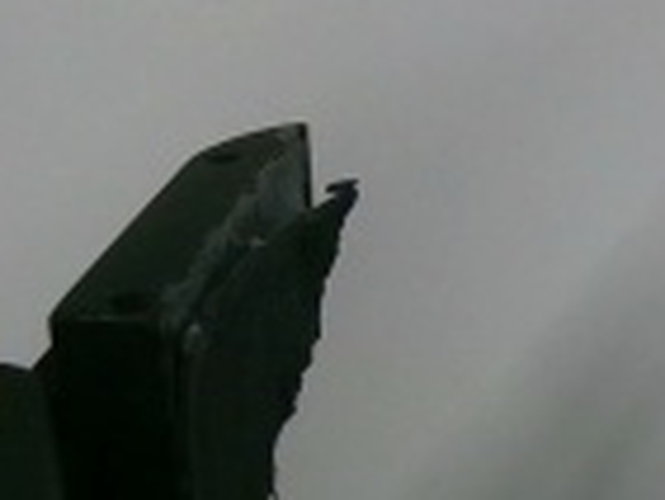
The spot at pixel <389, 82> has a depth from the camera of 8.2 in.
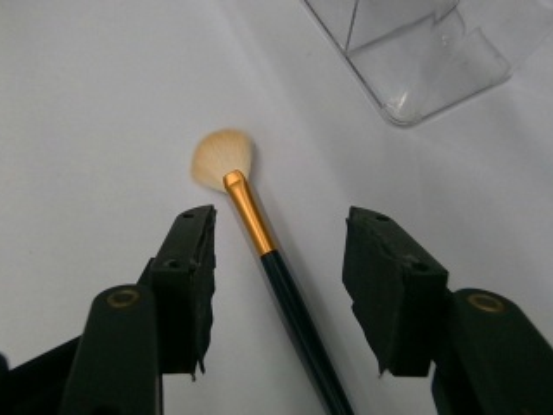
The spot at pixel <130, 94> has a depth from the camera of 6.6 in.
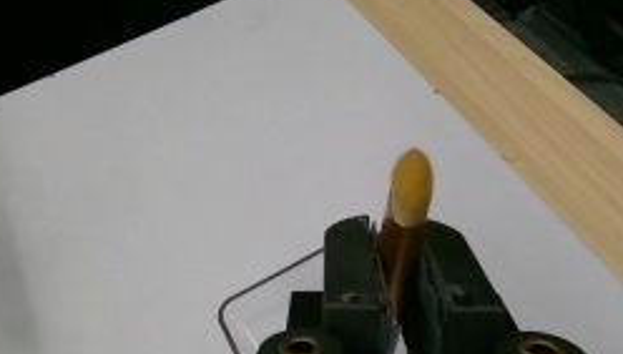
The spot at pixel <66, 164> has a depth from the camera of 16.3 in.
